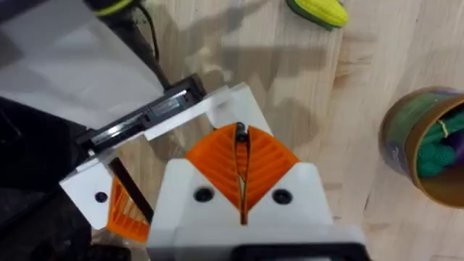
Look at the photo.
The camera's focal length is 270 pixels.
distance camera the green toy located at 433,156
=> 33.6 centimeters
